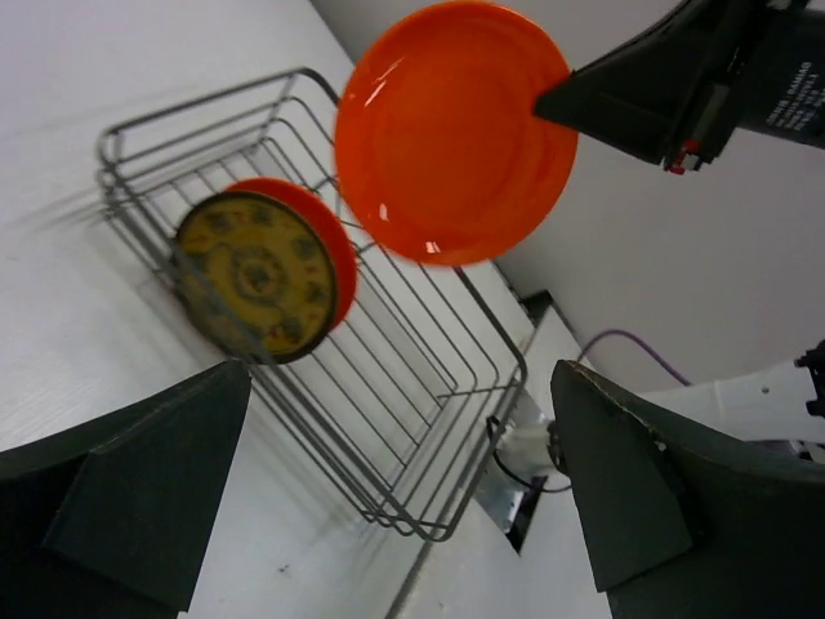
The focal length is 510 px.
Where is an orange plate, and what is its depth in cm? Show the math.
Position in the image: (451, 170)
Endpoints: (335, 133), (576, 133)
Size in the image = 576 - 335 = 241 px
Actual size ≈ 13.7 cm
Depth = focal length · actual size / size in the image = 510 · 13.7 / 241 = 29.0 cm
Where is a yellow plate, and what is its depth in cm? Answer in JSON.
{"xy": [253, 248], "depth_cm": 40.8}
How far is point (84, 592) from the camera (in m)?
0.08
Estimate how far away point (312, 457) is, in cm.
47.7
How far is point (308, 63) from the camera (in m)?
0.66
